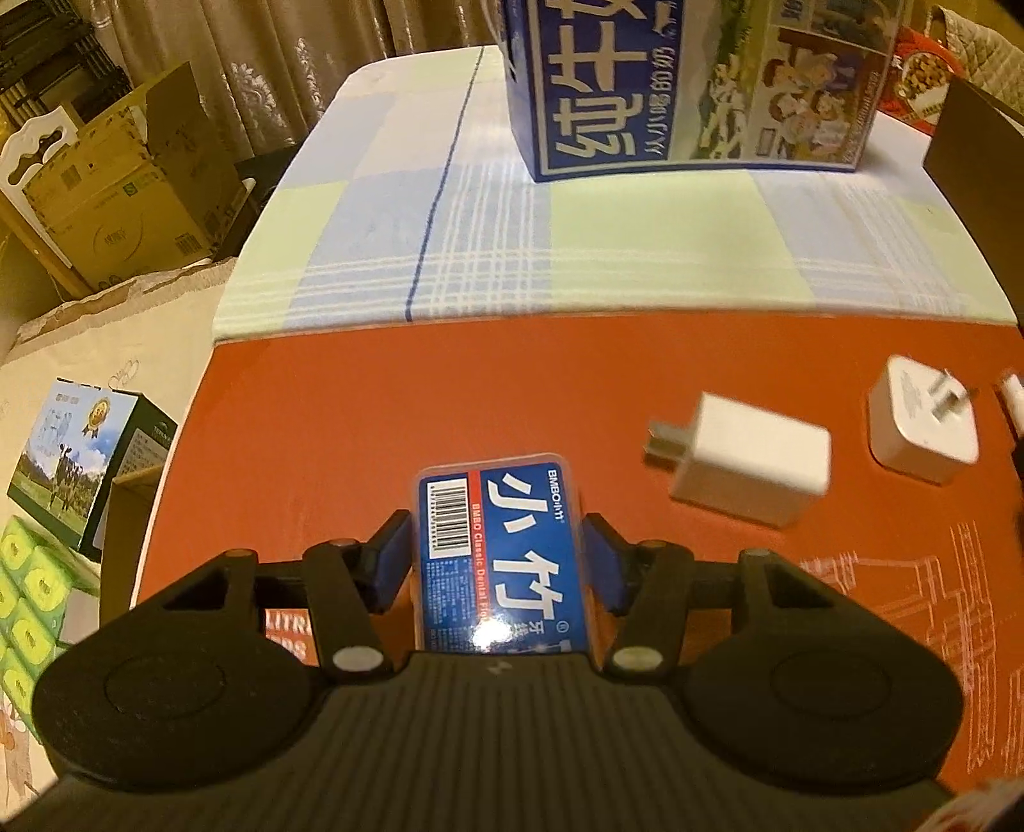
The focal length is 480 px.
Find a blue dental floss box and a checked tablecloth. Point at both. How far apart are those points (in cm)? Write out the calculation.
Blue dental floss box: pixel (503, 557), depth ≈ 13.0 cm
Checked tablecloth: pixel (576, 244), depth ≈ 25.2 cm
Gap in the image plane ≈ 13.9 cm
Depth gap = 25.2 − 13.0 = 12.2 cm
Distance = √(gap in the image plane² + depth gap²) = √(13.9² + 12.2²) = 18.5 cm
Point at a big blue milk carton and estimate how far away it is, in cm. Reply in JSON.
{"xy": [692, 84], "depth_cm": 22.3}
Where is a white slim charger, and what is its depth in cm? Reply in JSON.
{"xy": [746, 458], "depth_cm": 13.9}
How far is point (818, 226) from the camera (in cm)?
24.6
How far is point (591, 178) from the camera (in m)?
0.283
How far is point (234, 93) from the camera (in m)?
1.108
